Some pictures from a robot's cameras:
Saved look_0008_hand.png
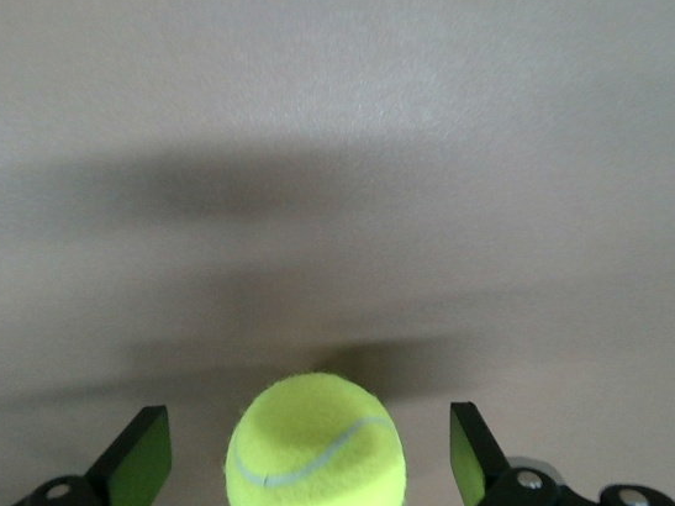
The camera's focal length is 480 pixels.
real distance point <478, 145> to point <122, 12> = 14.6 centimetres
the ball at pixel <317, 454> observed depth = 16.0 centimetres
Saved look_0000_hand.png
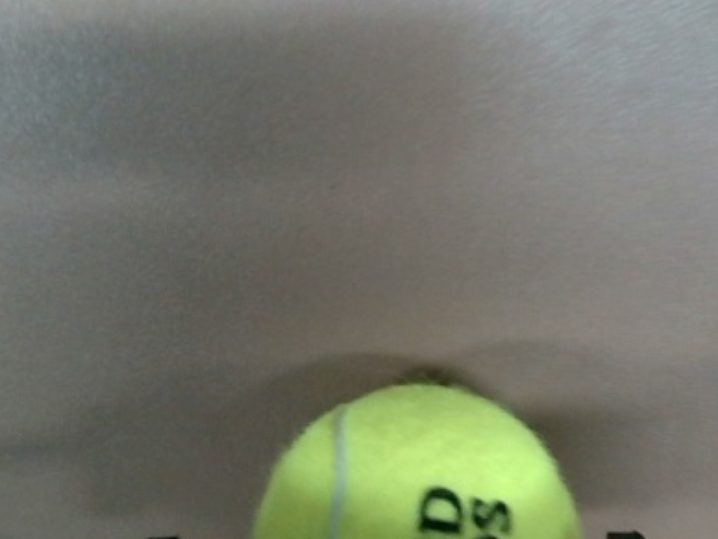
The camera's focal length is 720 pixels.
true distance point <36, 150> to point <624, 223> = 13.1 centimetres
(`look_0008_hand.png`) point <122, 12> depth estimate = 17.5 centimetres
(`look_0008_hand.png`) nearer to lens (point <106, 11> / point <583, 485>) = point <106, 11>
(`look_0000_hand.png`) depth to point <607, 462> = 17.2 centimetres
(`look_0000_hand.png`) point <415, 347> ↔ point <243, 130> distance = 6.2 centimetres
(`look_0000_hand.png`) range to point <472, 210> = 15.9 centimetres
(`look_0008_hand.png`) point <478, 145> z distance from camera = 19.3 centimetres
